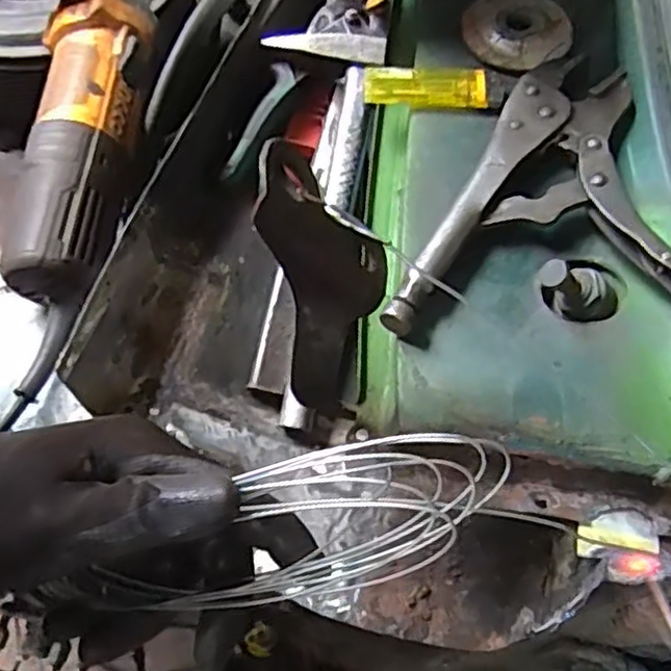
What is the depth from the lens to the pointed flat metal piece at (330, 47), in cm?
48.7
